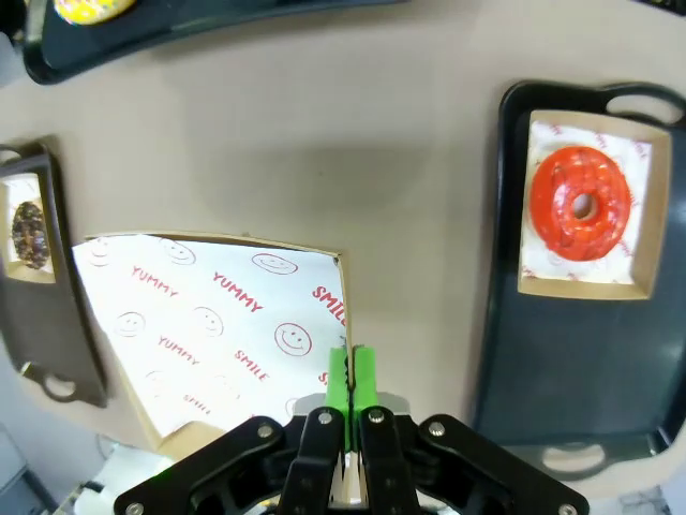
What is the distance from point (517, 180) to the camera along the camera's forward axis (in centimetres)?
27.6

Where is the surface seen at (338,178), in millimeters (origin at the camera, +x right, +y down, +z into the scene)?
(-8, -74, 325)

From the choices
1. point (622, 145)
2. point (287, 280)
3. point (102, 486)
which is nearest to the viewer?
point (287, 280)

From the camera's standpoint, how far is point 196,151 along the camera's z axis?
0.342 m

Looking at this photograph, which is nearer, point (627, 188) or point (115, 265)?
point (115, 265)

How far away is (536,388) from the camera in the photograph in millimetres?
353

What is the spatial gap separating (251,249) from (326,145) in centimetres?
20.0

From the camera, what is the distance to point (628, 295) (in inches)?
10.79

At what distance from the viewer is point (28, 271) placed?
1.342ft

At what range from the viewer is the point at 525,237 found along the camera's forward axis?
0.933ft

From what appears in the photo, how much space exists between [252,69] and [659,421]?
59.3 centimetres

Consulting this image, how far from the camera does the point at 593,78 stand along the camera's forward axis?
25.0 centimetres

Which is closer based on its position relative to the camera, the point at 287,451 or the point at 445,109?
the point at 287,451

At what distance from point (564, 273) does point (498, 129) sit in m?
0.131

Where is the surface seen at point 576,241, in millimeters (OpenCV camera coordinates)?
(178, -19, 267)

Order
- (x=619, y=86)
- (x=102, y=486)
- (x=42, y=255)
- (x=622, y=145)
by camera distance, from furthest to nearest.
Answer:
(x=102, y=486) → (x=42, y=255) → (x=622, y=145) → (x=619, y=86)

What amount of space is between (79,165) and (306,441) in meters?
0.446

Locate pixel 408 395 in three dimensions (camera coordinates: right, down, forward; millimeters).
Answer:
(63, 133, 384)

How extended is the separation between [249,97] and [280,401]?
26.3 centimetres

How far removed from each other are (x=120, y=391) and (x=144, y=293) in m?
0.439

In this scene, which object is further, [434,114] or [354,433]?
[434,114]

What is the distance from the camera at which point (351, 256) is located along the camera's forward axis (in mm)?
346

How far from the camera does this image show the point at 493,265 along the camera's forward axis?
0.311 m
